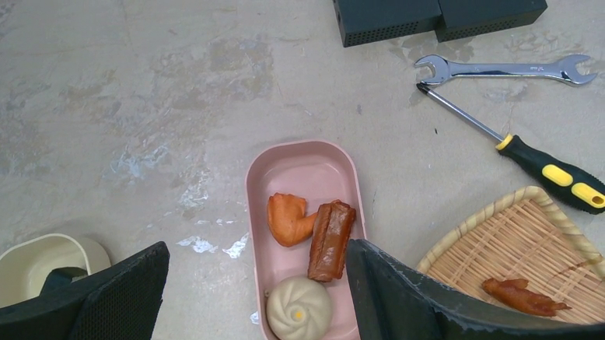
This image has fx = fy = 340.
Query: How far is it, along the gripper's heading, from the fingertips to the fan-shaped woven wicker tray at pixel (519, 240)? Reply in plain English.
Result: Estimated 7.9 centimetres.
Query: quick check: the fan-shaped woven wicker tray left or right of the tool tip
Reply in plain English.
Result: The answer is right.
